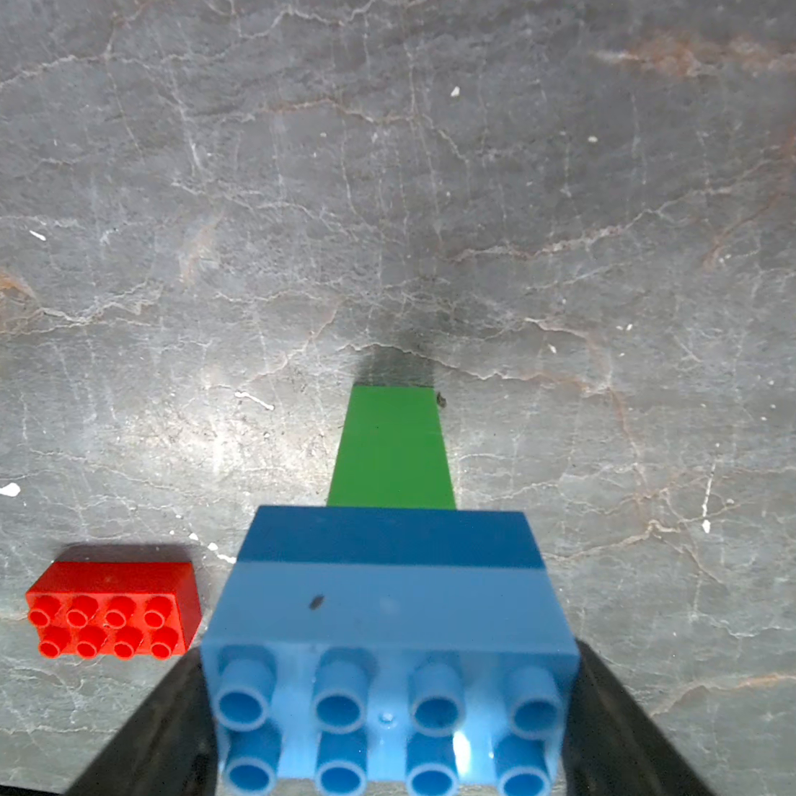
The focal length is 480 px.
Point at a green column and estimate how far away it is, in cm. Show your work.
Position in the image: (389, 465)
Endpoints: (340, 445), (444, 448)
Size in the image = √((444 - 340)² + (448 - 445)²) = 104 px
Physical size ≈ 3.2 cm
Distance = focal length × physical size / size in the image = 480 × 3.2 / 104 = 14.8 cm
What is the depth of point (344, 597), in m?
0.089
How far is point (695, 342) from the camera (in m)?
0.179
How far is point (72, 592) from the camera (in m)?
0.202
